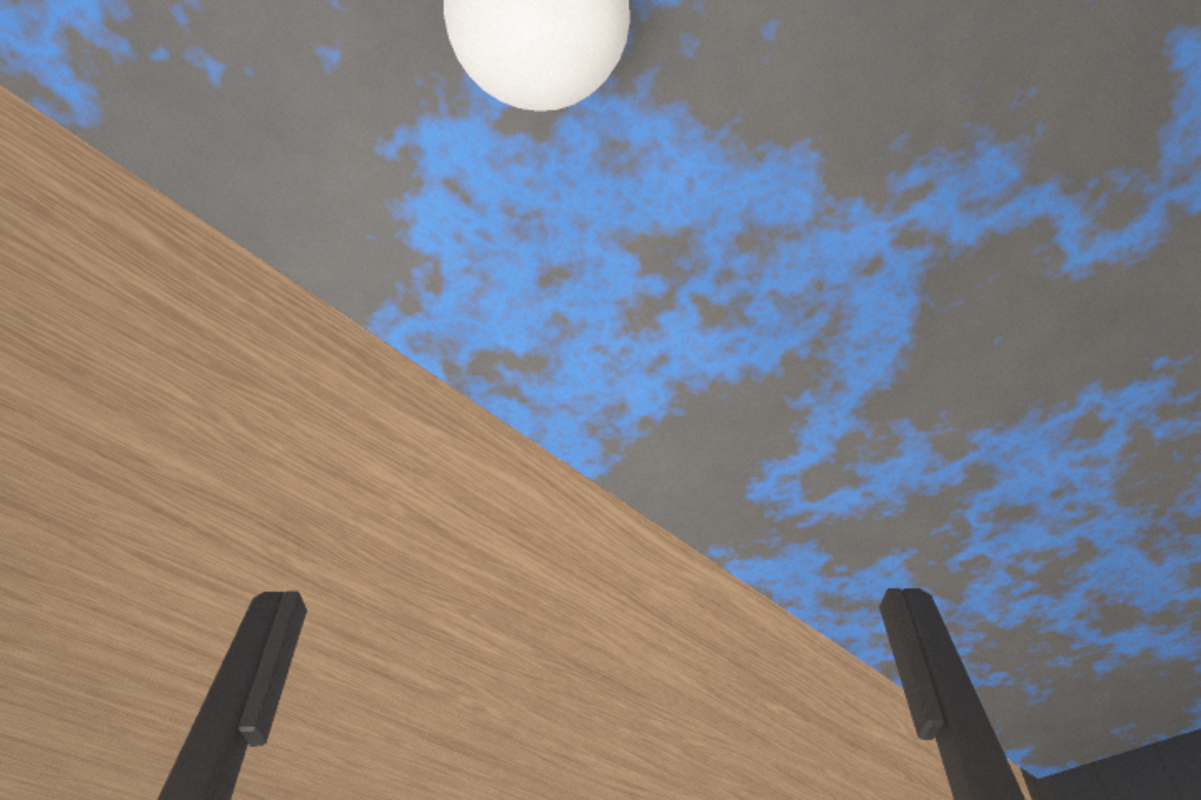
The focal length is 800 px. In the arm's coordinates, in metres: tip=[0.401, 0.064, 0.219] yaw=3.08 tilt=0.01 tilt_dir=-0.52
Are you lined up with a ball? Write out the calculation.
Ball: at (537, 47)
Spot straight below the gripper: (602, 60)
Offset right in the picture: about -0.018 m
Offset up in the picture: about 0.023 m
Picture right, in the arm's axes = (cos(yaw), sin(yaw)) = (cos(3.08), sin(3.08)) = (-0.998, 0.062)
Picture up, in the arm's axes = (-sin(yaw), cos(yaw)) = (-0.062, -0.998)
Move = offset right * picture right + offset up * picture up = -0.018 * (-0.998, 0.062) + 0.023 * (-0.062, -0.998) = (0.017, -0.024) m
Target = tip + move = (0.401, 0.064) + (0.017, -0.024) = (0.418, 0.040) m
Distance to move = sqrt(0.017^2 + (-0.024)^2) = 0.029 m
Lined up (within 0.02 m)? 0.029 >= 0.02, so no
